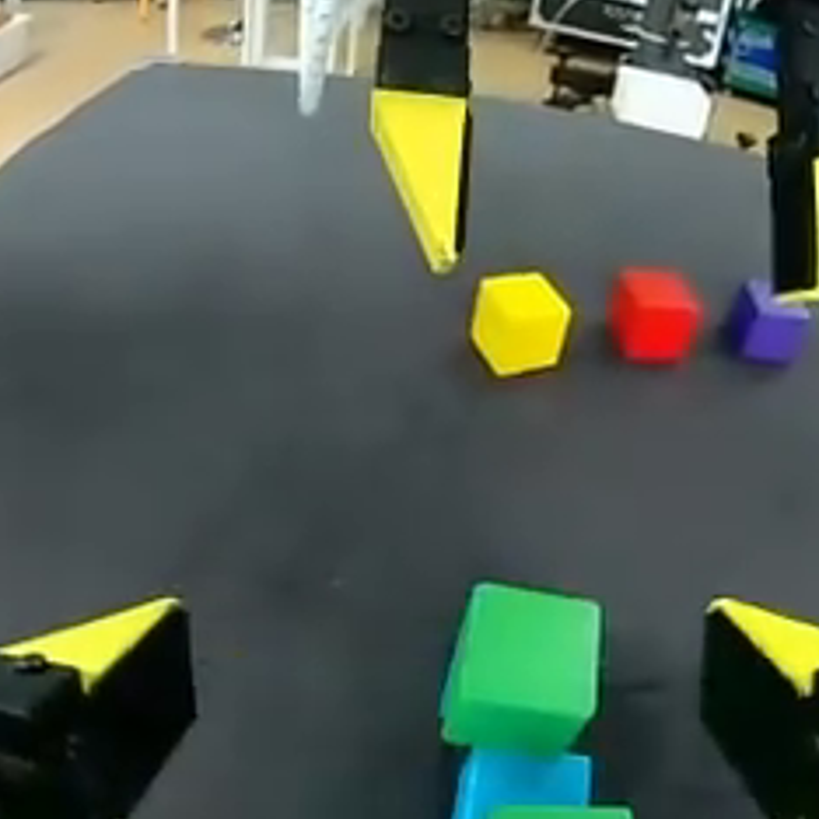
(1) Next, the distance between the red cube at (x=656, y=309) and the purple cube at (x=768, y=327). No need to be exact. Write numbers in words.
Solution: seven centimetres
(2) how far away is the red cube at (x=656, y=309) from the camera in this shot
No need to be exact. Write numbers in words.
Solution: thirty-three centimetres
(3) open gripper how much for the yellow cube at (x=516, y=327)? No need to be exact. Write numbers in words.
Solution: four centimetres
